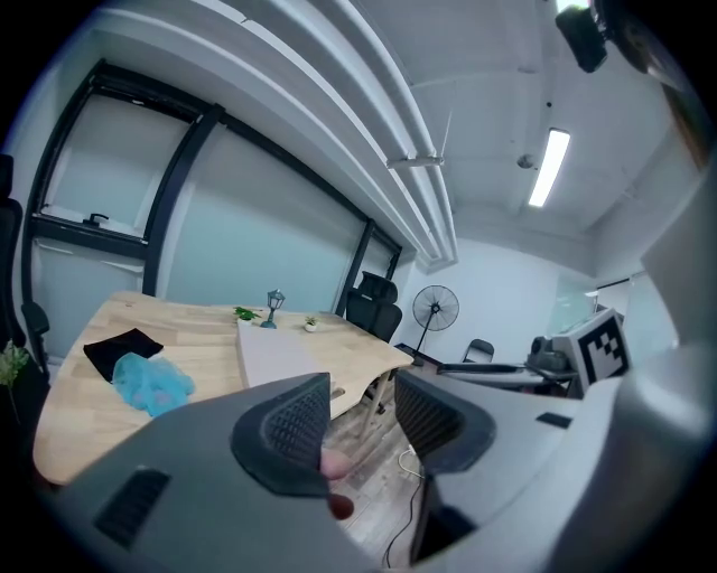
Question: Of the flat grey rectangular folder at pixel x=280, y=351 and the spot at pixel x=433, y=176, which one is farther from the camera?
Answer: spot at pixel x=433, y=176

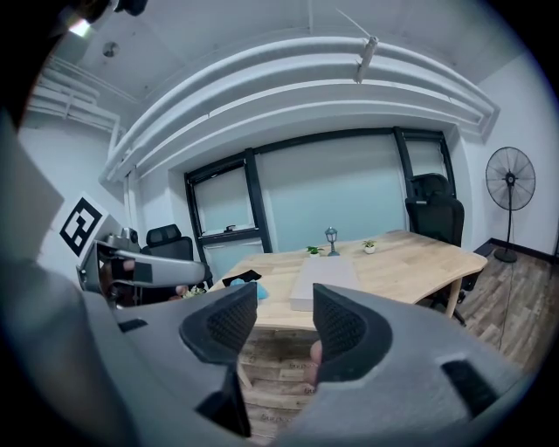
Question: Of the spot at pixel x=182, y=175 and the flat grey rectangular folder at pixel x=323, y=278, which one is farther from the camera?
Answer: spot at pixel x=182, y=175

